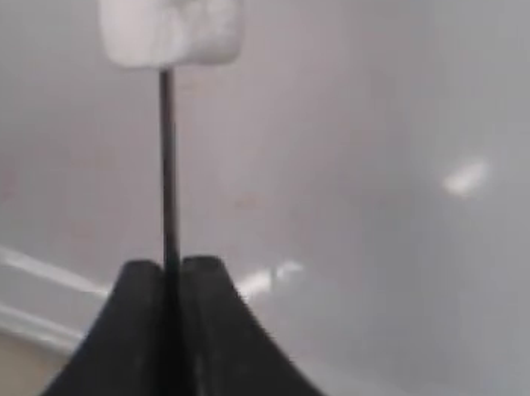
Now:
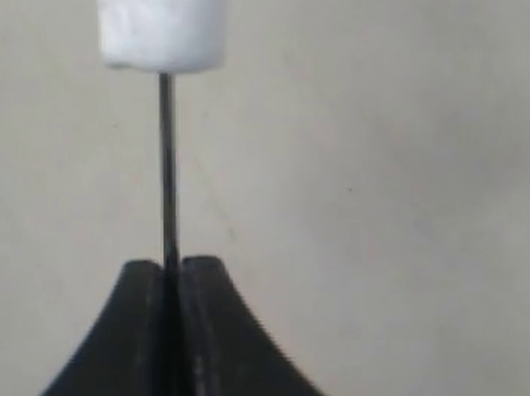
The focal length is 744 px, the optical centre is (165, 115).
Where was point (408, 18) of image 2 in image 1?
out of view
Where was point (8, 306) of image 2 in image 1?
out of view
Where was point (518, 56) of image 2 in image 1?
out of view
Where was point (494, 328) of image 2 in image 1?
out of view
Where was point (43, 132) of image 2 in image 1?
out of view
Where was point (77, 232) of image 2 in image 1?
out of view
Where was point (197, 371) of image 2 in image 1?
on the gripper
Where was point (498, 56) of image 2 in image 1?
out of view
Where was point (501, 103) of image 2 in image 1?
out of view
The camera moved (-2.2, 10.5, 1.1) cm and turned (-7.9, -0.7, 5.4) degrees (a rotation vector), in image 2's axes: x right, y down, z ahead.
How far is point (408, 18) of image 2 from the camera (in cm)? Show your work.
Same point in image 1: out of view, so can't triangulate
Depth ≈ 18.4 cm
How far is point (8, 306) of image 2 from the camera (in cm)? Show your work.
Same point in image 1: out of view, so can't triangulate
Depth ≈ 22.7 cm
